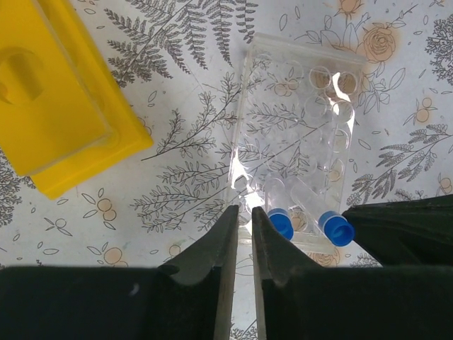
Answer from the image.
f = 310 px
Prompt: Say someone nudges the blue cap at pixel (339, 230) straight toward the middle of the picture. Would it slide right or left?
Response: left

Prompt: Which vertical edge of the picture, right or left, is nearest to the long yellow holed rack at pixel (30, 72)?
Response: left

Prompt: If the long yellow holed rack at pixel (30, 72) were shoved to the left across the picture, would it head toward the middle or the edge?
Response: the edge

